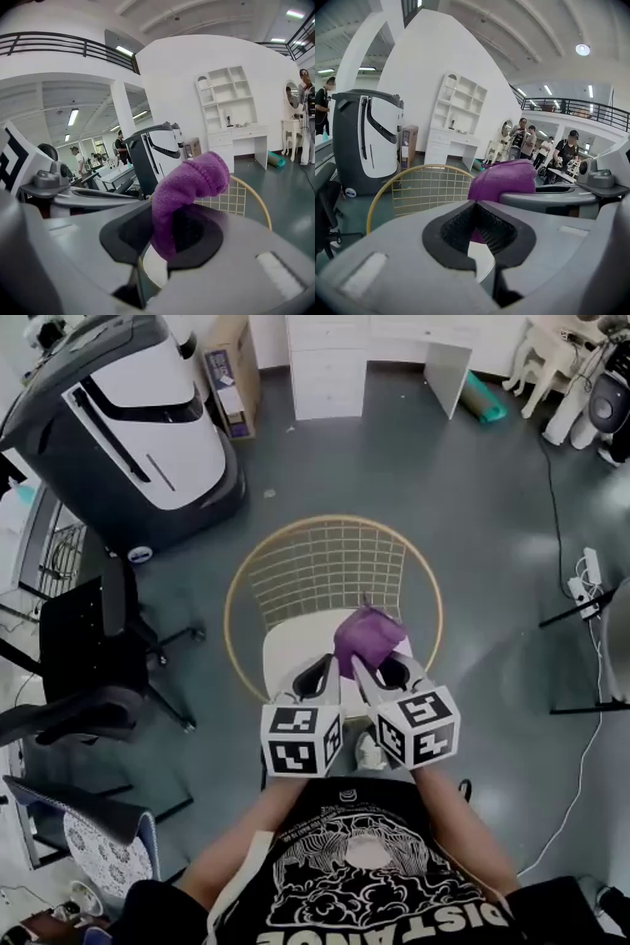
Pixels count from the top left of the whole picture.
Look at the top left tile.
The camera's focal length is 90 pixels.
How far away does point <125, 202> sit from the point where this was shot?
11.1 cm
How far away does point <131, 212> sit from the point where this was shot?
6.8 cm
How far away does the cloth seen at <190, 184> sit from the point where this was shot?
7.5 cm
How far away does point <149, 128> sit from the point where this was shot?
110.5 cm
